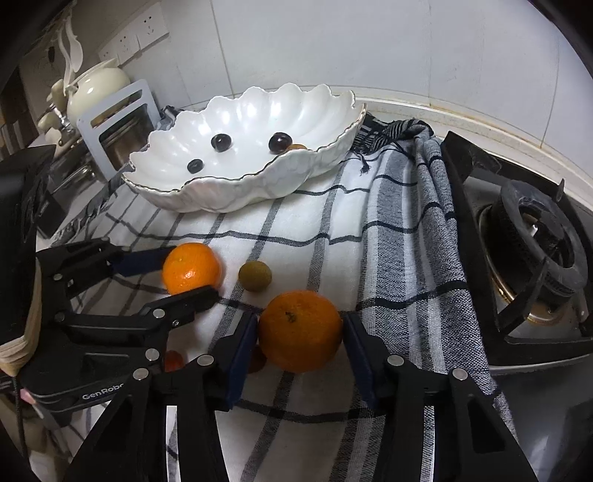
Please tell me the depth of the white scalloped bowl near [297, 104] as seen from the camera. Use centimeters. Somewhere near 29.4 cm.
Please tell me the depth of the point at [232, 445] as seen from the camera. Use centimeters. Somewhere near 9.7 cm.
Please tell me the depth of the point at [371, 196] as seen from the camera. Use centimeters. Somewhere near 18.4 cm.
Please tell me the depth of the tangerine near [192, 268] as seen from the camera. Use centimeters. Somewhere near 14.1 cm.
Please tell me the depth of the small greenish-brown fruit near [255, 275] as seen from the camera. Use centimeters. Somewhere near 15.1 cm.
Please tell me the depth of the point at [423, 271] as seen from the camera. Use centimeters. Somewhere near 13.3 cm.
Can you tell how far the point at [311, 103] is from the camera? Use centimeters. Around 28.3 cm.
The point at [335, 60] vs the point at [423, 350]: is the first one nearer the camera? No.
